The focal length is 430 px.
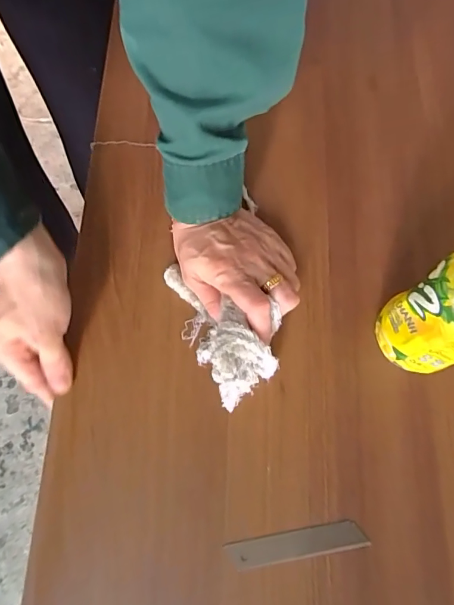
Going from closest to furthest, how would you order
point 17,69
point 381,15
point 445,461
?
point 445,461, point 381,15, point 17,69

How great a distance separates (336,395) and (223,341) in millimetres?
108

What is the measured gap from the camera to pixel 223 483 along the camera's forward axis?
0.319 metres

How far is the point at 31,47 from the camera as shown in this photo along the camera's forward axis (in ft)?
1.787

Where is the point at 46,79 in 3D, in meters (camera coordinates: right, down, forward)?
(-0.248, -0.306, 0.585)

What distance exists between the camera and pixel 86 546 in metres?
0.306

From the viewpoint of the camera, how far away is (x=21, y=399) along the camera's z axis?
0.954m

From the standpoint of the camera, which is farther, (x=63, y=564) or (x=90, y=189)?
(x=90, y=189)

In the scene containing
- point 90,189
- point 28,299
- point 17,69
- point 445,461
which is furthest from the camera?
point 17,69

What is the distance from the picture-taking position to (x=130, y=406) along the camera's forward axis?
33.4cm

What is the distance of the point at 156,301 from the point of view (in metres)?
0.360

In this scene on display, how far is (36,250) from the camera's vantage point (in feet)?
0.983

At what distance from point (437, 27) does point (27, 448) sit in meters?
1.017

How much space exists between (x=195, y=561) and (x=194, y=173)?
0.277 meters

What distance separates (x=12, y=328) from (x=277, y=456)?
21.6 centimetres

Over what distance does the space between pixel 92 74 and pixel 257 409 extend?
465mm

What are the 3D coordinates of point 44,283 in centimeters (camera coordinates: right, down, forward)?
(-12.9, -1.4, 30.1)

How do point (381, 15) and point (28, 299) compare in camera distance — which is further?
point (381, 15)

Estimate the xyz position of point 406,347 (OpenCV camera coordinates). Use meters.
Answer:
(0.129, 0.032, 0.307)

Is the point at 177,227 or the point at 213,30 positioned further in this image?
the point at 177,227

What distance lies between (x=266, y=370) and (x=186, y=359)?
0.066 m

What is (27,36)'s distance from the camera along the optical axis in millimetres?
530

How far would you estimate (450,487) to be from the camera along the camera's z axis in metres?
0.323
